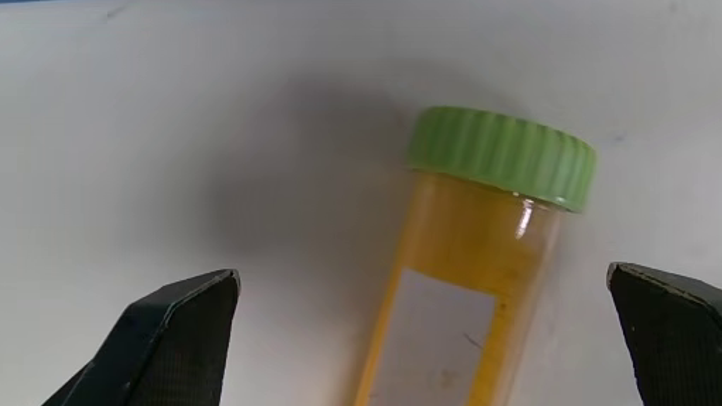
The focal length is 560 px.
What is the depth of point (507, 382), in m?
0.118
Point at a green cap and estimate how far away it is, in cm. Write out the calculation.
Position in the image: (502, 152)
Opposite edges: (415, 129), (591, 177)
Apparent size = √((591 - 415)² + (177 - 129)²) = 182 px
Physical size ≈ 3.4 cm
Distance from the camera = focal length · physical size / apparent size = 560 · 3.4 / 182 = 10.5 cm
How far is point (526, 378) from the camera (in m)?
0.119
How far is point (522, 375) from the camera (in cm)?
12.0
